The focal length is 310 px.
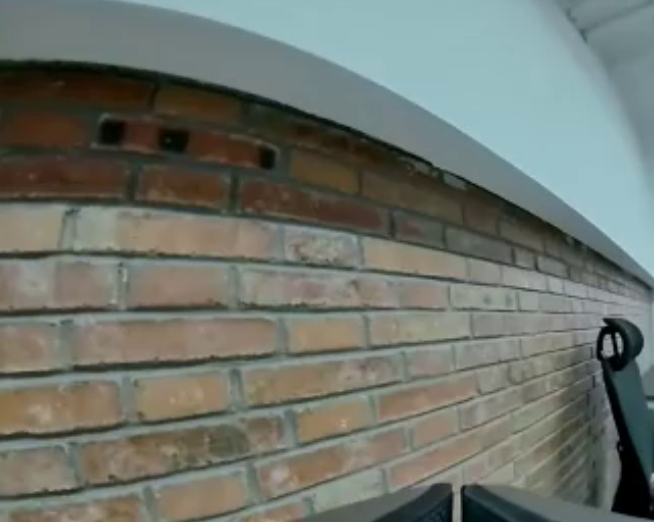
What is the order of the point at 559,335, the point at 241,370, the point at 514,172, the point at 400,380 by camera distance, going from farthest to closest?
the point at 559,335
the point at 514,172
the point at 400,380
the point at 241,370

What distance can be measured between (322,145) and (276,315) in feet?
0.829

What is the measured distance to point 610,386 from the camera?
50.2 centimetres

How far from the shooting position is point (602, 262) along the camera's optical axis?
0.959 m

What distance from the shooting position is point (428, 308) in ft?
1.608

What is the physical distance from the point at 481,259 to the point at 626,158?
1480 millimetres

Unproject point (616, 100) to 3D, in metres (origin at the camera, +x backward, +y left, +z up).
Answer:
(-1.342, -1.649, 1.168)

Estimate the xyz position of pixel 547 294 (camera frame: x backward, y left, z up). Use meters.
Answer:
(-0.681, -0.579, -0.068)

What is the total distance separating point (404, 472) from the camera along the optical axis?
15.33 inches

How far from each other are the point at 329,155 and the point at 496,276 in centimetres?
41.2

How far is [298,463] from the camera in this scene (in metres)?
0.342

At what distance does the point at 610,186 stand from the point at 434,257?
910 mm

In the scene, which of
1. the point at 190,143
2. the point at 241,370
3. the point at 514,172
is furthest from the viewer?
the point at 514,172

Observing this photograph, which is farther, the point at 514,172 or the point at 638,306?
the point at 638,306

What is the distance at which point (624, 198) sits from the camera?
3.041 feet

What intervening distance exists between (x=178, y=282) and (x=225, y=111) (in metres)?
0.223

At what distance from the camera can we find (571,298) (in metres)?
0.748

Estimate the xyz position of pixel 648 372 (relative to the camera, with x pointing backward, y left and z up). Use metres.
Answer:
(-1.144, -2.007, -0.625)

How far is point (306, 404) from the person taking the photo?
37.0 centimetres

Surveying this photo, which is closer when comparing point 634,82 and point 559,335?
point 559,335

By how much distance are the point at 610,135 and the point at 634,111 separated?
5.436 feet

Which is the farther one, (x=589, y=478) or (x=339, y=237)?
(x=589, y=478)

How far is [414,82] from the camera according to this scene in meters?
0.392
